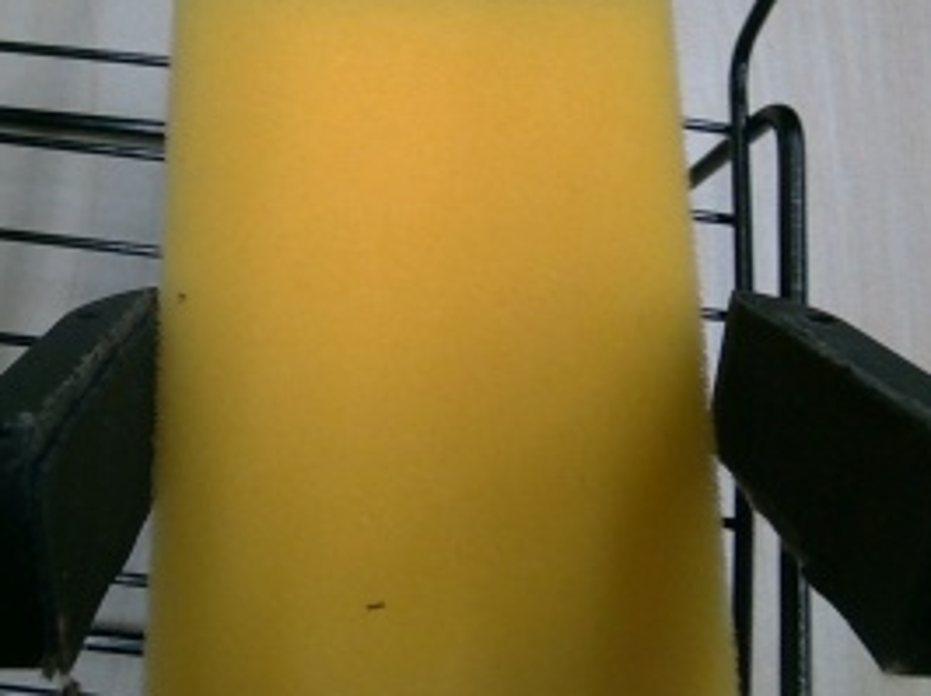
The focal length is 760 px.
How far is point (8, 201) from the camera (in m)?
0.164
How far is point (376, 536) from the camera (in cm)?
8.6
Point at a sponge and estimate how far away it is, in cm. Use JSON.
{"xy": [421, 302], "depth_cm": 10.6}
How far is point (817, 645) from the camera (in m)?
0.151
